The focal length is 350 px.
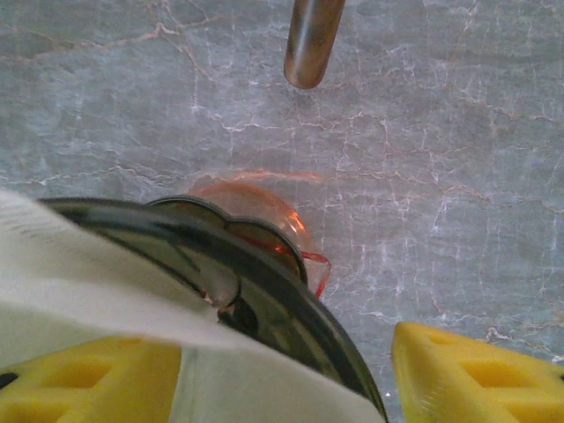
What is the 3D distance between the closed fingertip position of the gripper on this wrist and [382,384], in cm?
17.2

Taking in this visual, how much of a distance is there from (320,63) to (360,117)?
0.06 meters

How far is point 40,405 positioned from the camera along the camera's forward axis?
2.27 inches

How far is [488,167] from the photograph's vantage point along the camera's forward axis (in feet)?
0.72

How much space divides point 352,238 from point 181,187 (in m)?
0.11

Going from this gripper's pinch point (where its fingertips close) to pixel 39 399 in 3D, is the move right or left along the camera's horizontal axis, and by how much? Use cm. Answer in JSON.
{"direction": "left", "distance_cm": 4.2}

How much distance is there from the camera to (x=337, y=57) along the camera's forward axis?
214 mm

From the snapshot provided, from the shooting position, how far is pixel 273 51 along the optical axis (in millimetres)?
213

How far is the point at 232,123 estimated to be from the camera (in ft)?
0.71

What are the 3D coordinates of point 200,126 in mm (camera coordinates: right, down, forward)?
(-54, -52, 216)

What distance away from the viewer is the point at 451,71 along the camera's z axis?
8.45 inches

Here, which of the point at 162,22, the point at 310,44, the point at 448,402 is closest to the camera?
the point at 448,402

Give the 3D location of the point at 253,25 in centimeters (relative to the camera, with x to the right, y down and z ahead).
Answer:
(-2.0, -11.4, 21.2)

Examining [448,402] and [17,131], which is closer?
[448,402]

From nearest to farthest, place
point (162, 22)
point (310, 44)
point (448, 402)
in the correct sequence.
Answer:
point (448, 402) < point (310, 44) < point (162, 22)

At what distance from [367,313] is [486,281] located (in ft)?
0.27

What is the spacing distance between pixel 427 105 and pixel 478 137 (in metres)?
0.04

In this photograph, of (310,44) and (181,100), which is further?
(181,100)

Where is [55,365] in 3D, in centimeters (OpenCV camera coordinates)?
(-4.6, 3.1, 6.8)

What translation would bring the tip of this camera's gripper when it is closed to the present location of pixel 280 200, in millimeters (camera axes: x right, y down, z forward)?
(-3, -40, 126)

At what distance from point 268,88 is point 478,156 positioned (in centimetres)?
14.1

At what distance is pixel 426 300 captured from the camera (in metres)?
0.23

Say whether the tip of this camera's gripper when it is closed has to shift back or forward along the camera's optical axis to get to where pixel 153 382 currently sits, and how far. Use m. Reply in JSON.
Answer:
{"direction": "back", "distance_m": 0.017}

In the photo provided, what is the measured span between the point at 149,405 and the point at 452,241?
204 mm

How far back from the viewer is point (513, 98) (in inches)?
8.50

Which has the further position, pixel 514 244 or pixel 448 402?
pixel 514 244

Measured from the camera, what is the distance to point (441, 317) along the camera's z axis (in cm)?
22.6
